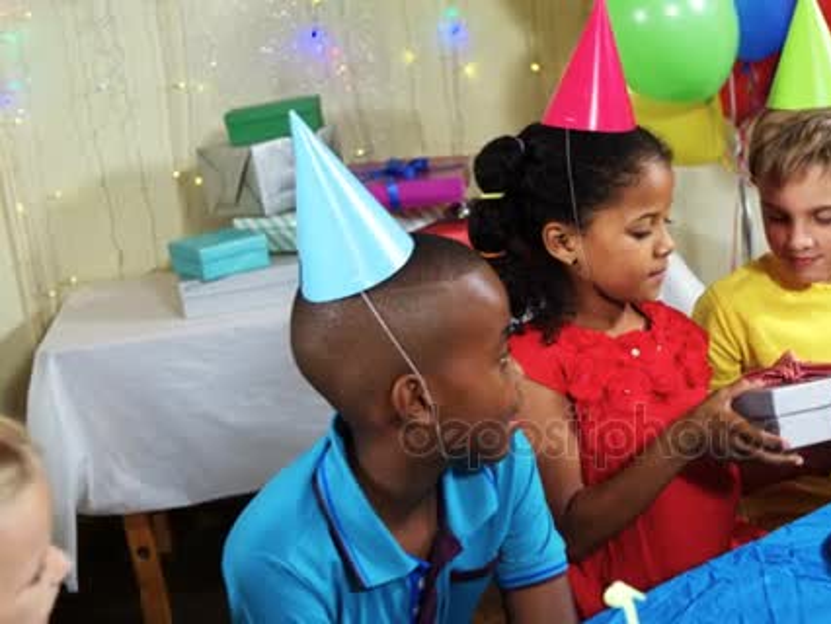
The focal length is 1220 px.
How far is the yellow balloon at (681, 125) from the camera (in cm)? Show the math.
Opposite edges: (639, 124), (730, 124)
Real span: about 19.4 cm
Span in pixels = 730 - 639 = 91 px
Distance from the camera = focal length * real span / span in pixels = 1220 * 19.4 / 91 = 260.1 cm
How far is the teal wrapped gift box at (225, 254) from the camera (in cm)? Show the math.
Opposite edges: (170, 265), (268, 244)
Real span: about 19.6 cm
Span in pixels = sqrt((268 - 170)^2 + (265 - 244)^2) = 100 px
Distance from the camera = focal length * real span / span in pixels = 1220 * 19.6 / 100 = 239.1 cm
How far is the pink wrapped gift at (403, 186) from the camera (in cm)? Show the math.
Opposite edges: (354, 172), (469, 166)
Real span: about 24.1 cm
Span in pixels = sqrt((469 - 354)^2 + (172 - 166)^2) = 115 px
Distance from the camera = focal length * real span / span in pixels = 1220 * 24.1 / 115 = 255.7 cm
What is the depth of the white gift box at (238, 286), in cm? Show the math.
Opposite edges: (179, 299), (297, 277)
Real span: about 23.5 cm
Span in pixels = sqrt((297 - 179)^2 + (299 - 277)^2) = 120 px
Distance from the camera = focal length * real span / span in pixels = 1220 * 23.5 / 120 = 238.9 cm
